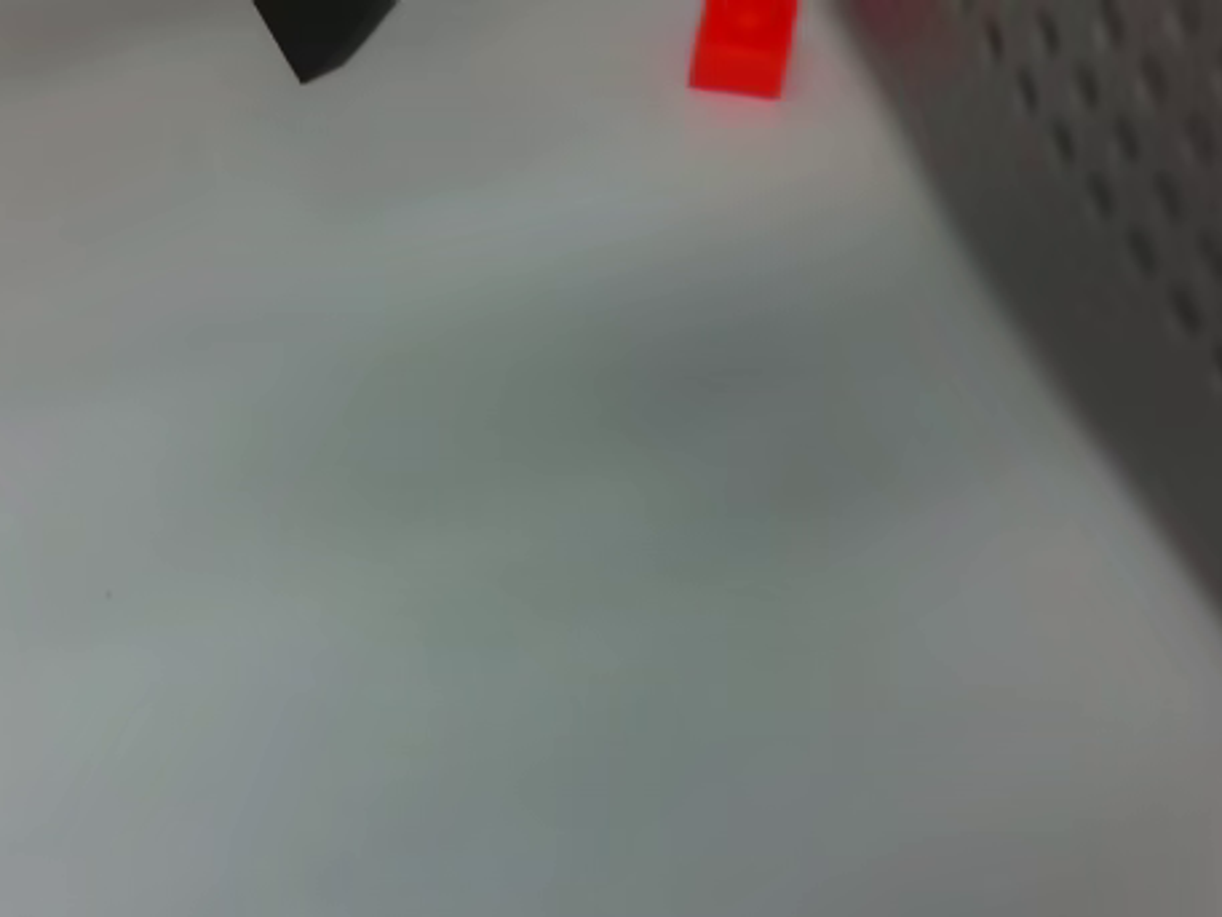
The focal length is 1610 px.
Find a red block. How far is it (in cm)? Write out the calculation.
Location: (744, 41)
Endpoints: (700, 38), (790, 50)
Size in the image = sqrt((790 - 700)**2 + (50 - 38)**2) = 91 px
Real size ~ 1.5 cm
Distance = focal length * real size / size in the image = 1610 * 1.5 / 91 = 26.5 cm
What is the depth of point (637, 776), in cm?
22.0
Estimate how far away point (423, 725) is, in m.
0.226
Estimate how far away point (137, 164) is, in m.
0.274
